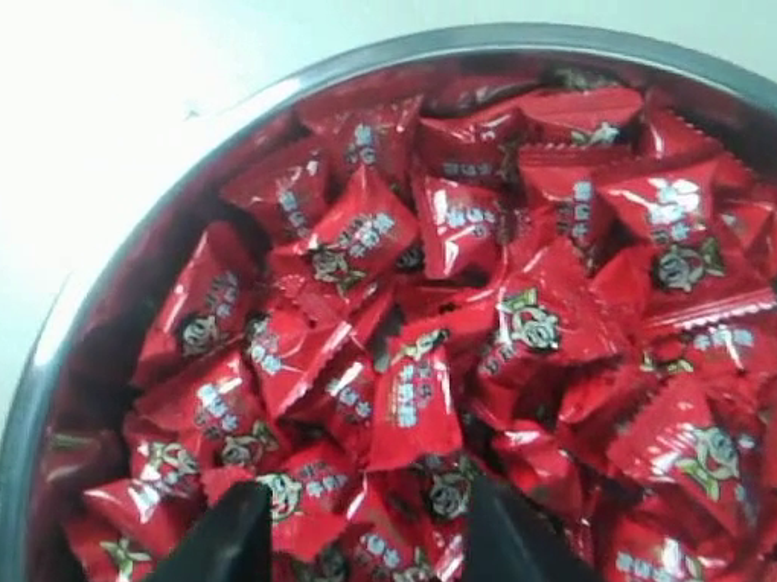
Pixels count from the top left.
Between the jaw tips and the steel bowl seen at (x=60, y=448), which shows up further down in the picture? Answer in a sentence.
In the picture, the jaw tips appear further down.
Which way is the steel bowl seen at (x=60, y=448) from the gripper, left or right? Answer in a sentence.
Compared with the jaws, the steel bowl seen at (x=60, y=448) is off to the left.
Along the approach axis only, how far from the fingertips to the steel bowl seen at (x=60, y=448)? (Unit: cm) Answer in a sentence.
Depth-wise, along the approach, the steel bowl seen at (x=60, y=448) lies in front of the fingers by 5.6 cm.
